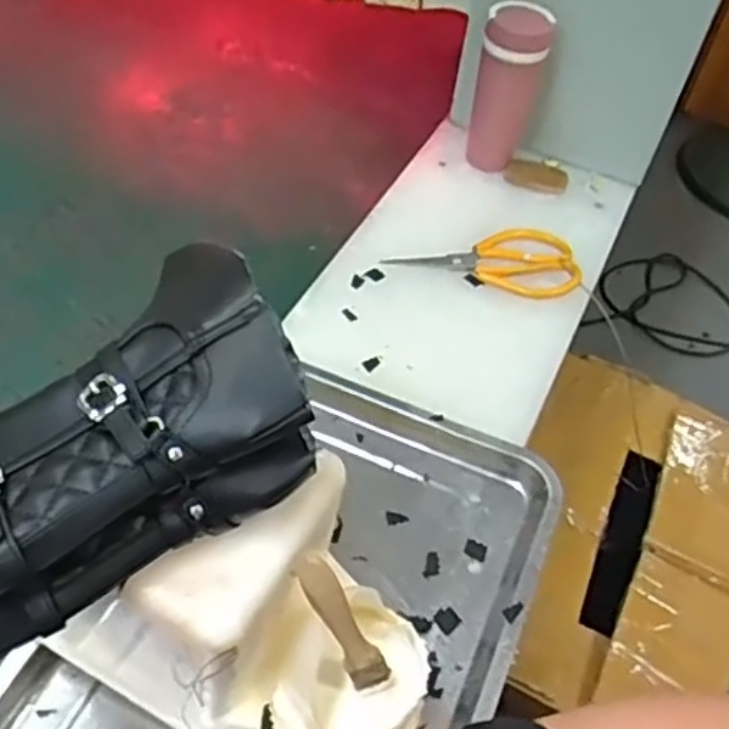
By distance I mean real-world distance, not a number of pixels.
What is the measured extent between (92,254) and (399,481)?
420 mm

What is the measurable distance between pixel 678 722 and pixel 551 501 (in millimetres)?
326

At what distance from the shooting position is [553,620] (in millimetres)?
1125

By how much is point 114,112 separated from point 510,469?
0.71 m

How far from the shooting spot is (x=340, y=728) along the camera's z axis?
48.2 centimetres

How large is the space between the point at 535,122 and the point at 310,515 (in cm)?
64.0

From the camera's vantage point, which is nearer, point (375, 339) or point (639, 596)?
point (375, 339)

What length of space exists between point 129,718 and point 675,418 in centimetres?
109.0

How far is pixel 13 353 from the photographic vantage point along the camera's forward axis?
75.8 centimetres

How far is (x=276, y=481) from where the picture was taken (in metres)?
0.39

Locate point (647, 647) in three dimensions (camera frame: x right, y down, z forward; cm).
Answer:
(38.6, 38.6, 112.0)

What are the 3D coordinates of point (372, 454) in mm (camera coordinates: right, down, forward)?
(6, 73, 671)

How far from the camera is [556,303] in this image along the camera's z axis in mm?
813

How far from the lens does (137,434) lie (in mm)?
351

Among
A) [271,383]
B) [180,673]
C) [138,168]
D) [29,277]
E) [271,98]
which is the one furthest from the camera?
[271,98]

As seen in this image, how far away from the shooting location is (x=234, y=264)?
40.8 cm

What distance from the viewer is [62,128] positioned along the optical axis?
1.01m

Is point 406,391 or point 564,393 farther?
point 564,393

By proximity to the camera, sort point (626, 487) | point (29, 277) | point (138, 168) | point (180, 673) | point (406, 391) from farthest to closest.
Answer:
point (626, 487)
point (138, 168)
point (29, 277)
point (406, 391)
point (180, 673)

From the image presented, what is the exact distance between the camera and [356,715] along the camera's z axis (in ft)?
1.60

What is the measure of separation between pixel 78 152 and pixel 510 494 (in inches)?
26.55

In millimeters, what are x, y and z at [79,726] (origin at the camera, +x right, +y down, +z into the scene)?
(-179, 228, 513)
